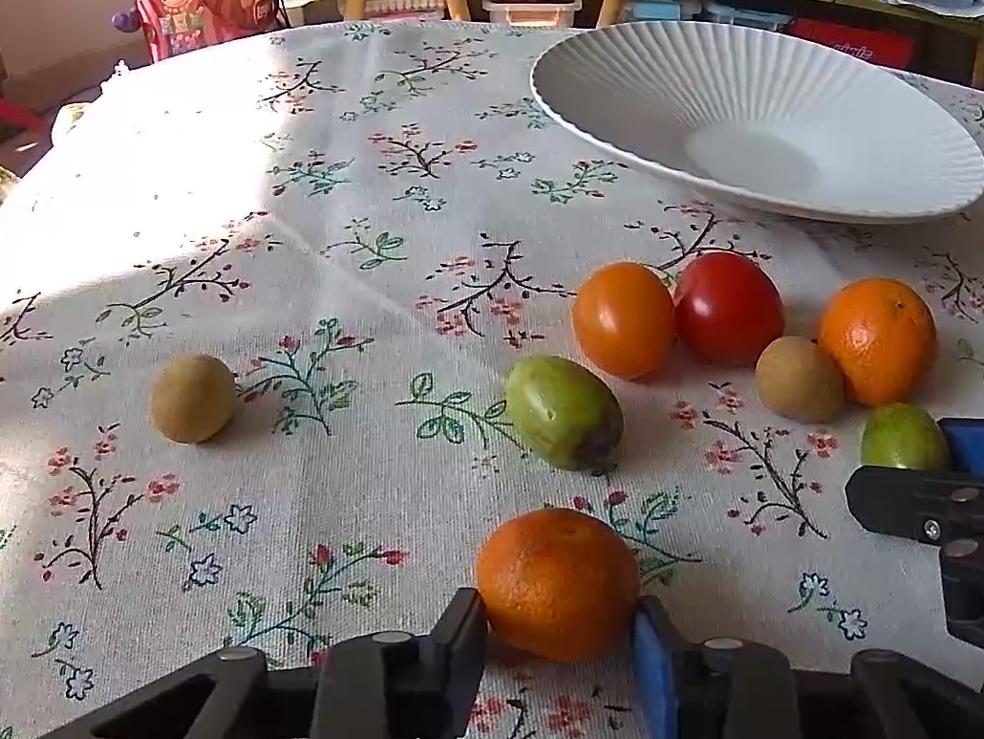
[INFO] the green fruit located at (565,415) width (real) (cm): 3.3
[INFO] the orange located at (559,583) z-depth (cm): 14.0
[INFO] farthest of the floral cloth located at (352,212) and the green fruit located at (565,415): floral cloth
